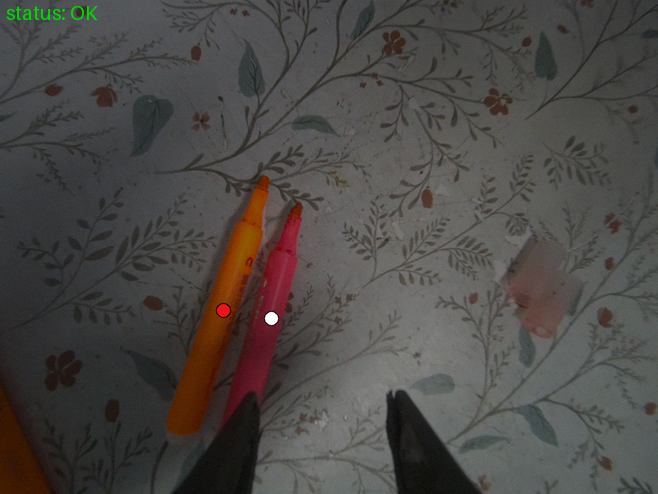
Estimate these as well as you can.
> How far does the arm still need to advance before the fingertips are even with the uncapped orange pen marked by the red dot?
roughly 4.4 centimetres
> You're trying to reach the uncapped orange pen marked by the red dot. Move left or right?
left
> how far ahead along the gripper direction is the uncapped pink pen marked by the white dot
roughly 4.5 centimetres
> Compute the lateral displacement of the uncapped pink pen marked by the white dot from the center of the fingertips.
2.4 centimetres left
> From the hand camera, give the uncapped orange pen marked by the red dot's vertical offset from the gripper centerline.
0.5 centimetres up
